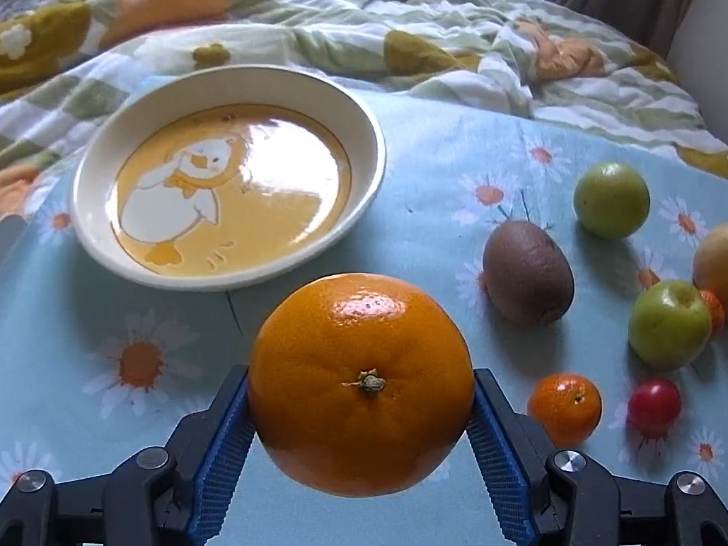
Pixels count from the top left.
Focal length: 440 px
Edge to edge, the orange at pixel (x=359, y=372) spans 5.3 cm.
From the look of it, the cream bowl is 31.0 cm from the camera.
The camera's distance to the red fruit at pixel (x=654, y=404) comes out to 18.6 cm.
